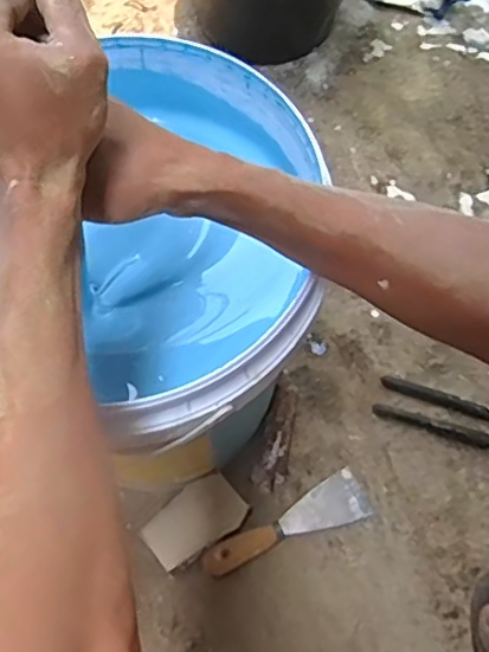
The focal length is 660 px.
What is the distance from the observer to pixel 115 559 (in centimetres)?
31.5

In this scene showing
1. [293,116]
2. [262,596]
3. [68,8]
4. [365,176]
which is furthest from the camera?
[365,176]

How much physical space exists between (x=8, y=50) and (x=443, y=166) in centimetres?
73.5

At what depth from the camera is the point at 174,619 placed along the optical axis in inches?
27.32

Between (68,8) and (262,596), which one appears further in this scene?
(262,596)

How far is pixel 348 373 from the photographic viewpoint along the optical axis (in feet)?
2.59

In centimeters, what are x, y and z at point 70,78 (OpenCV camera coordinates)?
(-8.2, -11.6, 28.6)

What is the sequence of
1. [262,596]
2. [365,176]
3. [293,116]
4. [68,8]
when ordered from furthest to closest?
[365,176]
[262,596]
[293,116]
[68,8]

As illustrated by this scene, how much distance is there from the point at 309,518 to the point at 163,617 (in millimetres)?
168

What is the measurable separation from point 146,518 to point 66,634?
450 mm

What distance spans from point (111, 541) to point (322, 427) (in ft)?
1.55

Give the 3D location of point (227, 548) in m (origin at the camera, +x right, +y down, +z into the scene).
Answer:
(-0.022, 0.206, 0.698)

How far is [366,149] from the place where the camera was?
35.48 inches

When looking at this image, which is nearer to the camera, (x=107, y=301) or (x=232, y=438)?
(x=107, y=301)

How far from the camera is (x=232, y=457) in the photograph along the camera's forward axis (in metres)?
0.73

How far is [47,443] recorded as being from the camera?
0.979 feet

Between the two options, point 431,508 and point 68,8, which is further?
point 431,508

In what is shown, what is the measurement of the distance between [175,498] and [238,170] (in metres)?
0.45

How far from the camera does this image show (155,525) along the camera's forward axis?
71.6 cm

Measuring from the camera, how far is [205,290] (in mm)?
561

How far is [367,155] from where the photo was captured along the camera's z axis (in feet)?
2.94

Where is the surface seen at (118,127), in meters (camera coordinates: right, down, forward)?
(-0.072, -0.114, 0.358)

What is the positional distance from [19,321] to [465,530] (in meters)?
0.57
